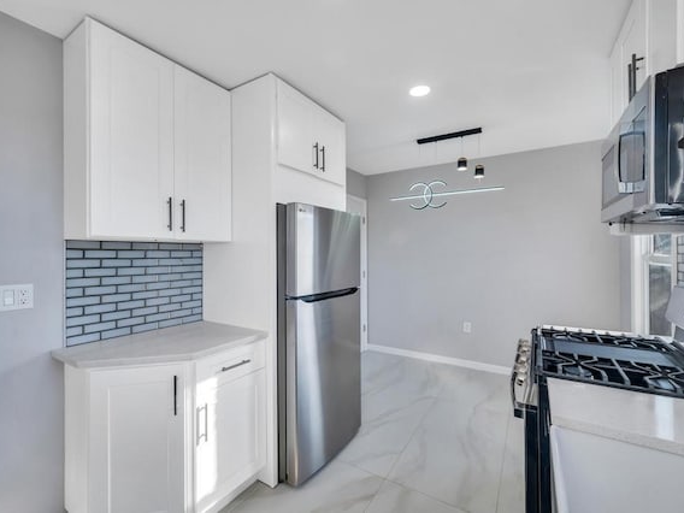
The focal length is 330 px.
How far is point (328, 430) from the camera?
2.09 meters

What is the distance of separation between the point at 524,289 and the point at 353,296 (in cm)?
217

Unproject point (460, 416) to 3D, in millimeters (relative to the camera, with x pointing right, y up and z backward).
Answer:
(974, -1312, -2716)

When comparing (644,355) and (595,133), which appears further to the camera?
(595,133)

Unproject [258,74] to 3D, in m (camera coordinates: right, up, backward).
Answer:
(-0.50, 1.09, -1.96)

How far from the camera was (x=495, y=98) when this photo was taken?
7.55 feet

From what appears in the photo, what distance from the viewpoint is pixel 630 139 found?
3.63ft

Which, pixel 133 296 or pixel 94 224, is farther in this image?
pixel 133 296

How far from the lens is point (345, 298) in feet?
7.36

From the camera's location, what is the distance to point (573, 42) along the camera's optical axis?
1.69 metres

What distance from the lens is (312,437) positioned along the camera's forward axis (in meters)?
1.98

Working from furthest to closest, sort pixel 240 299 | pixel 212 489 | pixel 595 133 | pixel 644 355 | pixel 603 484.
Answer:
1. pixel 595 133
2. pixel 240 299
3. pixel 212 489
4. pixel 644 355
5. pixel 603 484

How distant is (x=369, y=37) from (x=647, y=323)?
273 cm

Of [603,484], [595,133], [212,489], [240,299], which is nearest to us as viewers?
[603,484]

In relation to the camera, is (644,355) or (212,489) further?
(212,489)

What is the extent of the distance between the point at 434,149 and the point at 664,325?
2.31m

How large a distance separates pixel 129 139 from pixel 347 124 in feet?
5.40

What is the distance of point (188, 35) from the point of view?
1622 mm

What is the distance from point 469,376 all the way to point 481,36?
3117 mm

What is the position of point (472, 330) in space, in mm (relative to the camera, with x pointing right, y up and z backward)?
(1481, -841, -3752)

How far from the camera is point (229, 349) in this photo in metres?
1.73

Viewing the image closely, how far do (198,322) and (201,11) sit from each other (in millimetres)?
1739

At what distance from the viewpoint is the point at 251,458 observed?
1845 mm
